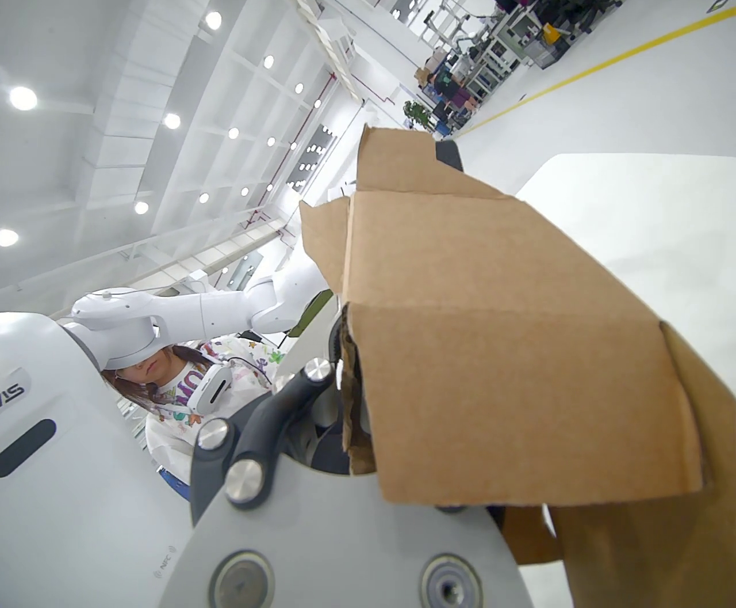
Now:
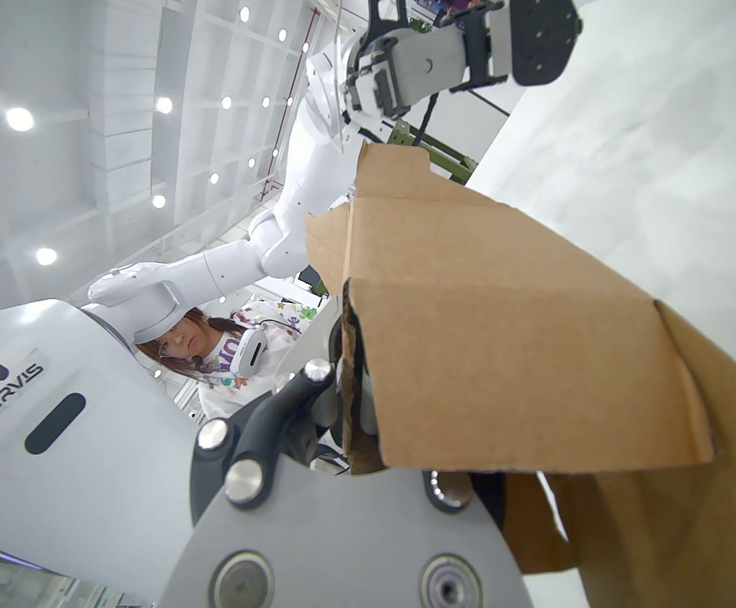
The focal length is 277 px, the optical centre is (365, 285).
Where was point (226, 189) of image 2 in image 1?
[213, 210]
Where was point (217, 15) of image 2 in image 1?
[243, 56]
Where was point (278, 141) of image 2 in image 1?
[274, 178]
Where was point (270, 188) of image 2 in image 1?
[257, 218]
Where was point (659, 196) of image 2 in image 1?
hidden
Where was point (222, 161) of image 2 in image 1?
[216, 184]
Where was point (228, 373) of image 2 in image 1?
[184, 408]
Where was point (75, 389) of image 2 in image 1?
[48, 415]
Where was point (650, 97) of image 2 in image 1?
[597, 255]
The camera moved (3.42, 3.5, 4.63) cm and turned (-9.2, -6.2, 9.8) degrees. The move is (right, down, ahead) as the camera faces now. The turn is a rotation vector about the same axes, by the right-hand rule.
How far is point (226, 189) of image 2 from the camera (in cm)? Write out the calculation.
Same point in image 1: (213, 210)
Lens distortion: small
Corrected for the turn = (213, 210) rotated by (9.2, 6.2, -9.8) degrees = (230, 191)
Shift in x = 230 − 226 = 4 px, too small to triangulate
Estimated depth ≈ 556.7 cm
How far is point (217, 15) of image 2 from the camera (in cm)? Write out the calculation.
Same point in image 1: (243, 56)
Lens distortion: too large to triangulate
Estimated depth ≈ 356.1 cm
